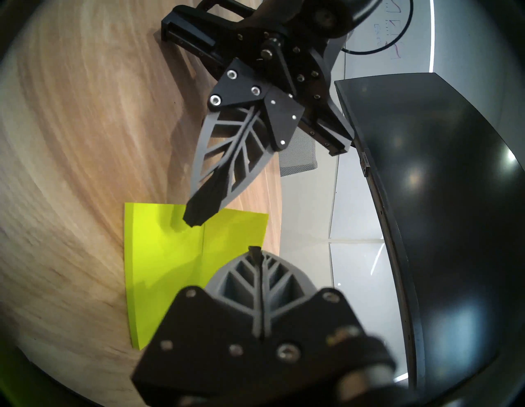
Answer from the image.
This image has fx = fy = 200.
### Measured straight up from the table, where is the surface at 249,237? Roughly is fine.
Its height is 46 mm.

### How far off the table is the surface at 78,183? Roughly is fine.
Its height is 0 mm.

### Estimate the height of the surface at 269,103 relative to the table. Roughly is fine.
Its height is 67 mm.

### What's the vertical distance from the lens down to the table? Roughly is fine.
The camera is at 84 mm.

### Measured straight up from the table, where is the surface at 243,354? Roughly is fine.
It's 69 mm up.

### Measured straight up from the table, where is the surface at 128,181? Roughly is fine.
It's 0 mm up.

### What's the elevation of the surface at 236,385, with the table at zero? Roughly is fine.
Its height is 70 mm.

